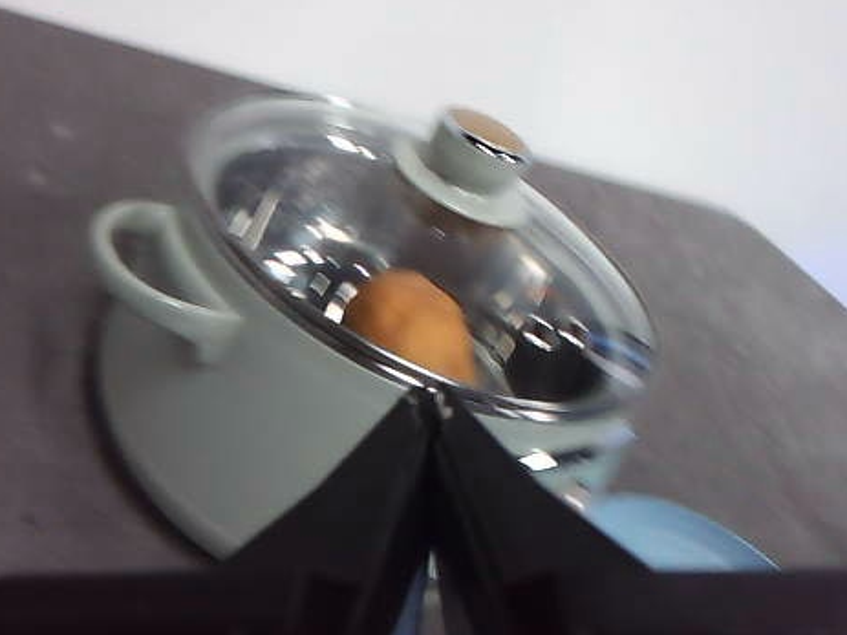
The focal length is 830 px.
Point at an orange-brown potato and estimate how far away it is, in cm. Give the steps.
Position in the image: (412, 324)
Edges: (358, 290), (473, 347)
Span in pixels = √((473 − 358)² + (347 − 290)²) = 128 px
Real span ≈ 6.1 cm
Distance from the camera = focal length × real span ÷ span in pixels = 830 × 6.1 ÷ 128 = 39.6 cm
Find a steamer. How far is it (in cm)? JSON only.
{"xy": [289, 392], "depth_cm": 29.4}
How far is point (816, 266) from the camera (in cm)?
141.9
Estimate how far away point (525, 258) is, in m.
0.473
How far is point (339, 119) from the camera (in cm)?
45.0
